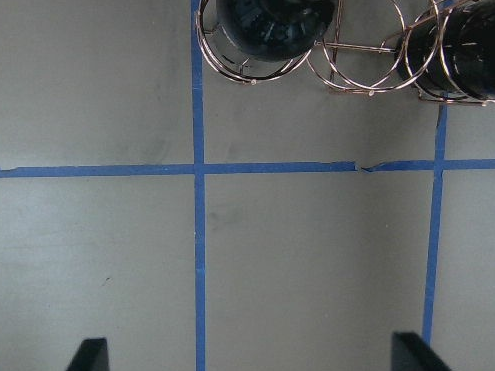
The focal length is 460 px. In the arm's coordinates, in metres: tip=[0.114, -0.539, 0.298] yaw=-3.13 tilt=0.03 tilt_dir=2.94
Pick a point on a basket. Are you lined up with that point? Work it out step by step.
Basket: pixel (361, 34)
Where the gripper would land: (216, 203)
Gap right in the image ≈ 0.139 m
Gap up in the image ≈ 0.158 m
Image right, in the arm's axes = (cos(yaw), sin(yaw)) = (cos(-3.13), sin(-3.13)) = (-1.000, -0.012)
Image up, in the arm's axes = (-sin(yaw), cos(yaw)) = (0.012, -1.000)
Move = gap right × image right + gap up × image up = 0.139 × (-1.000, -0.012) + 0.158 × (0.012, -1.000) = (-0.137, -0.160) m
New position = tip + move = (0.114, -0.539) + (-0.137, -0.160) = (-0.023, -0.699) m
Length of the move = √((-0.137)² + (-0.160)²) = 0.211 m
Lined up (within 0.02 m)? 0.211 ≥ 0.02, so no
